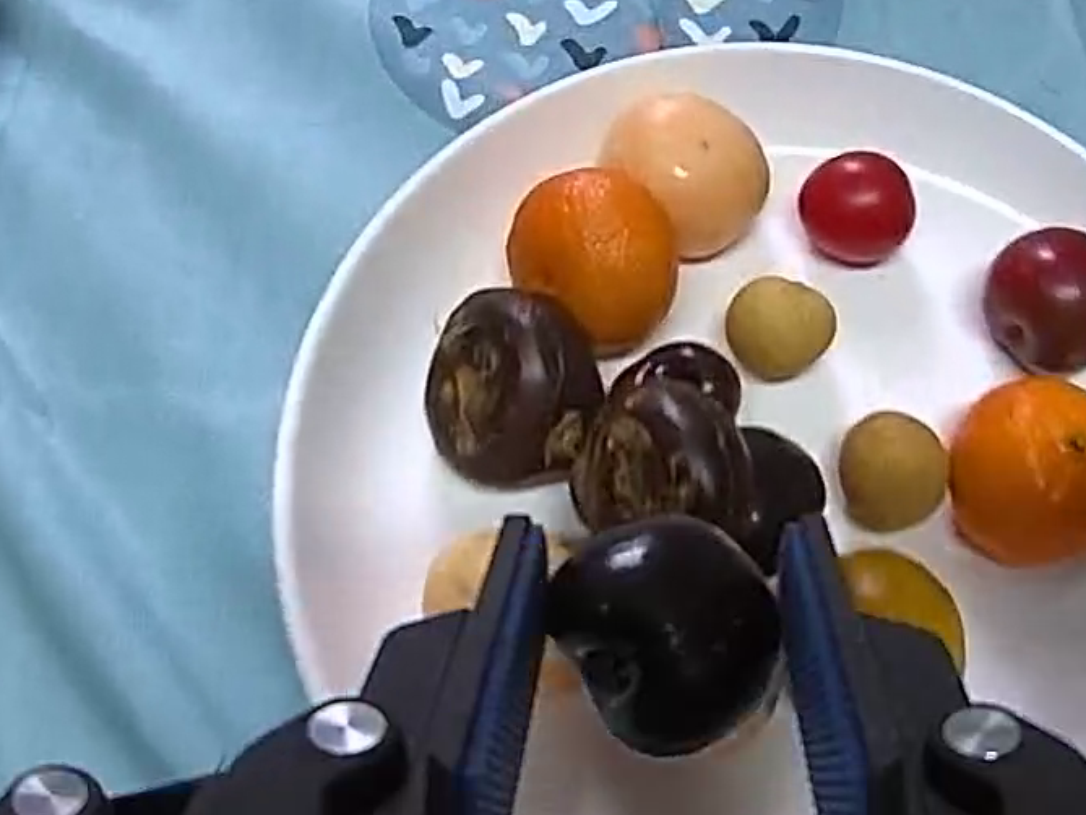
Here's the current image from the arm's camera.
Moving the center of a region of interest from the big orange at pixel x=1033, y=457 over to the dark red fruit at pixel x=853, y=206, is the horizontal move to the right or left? left
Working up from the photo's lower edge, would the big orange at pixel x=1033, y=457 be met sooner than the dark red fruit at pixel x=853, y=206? yes
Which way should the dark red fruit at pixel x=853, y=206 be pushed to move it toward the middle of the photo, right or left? left
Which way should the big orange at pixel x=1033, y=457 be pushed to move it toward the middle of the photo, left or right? left
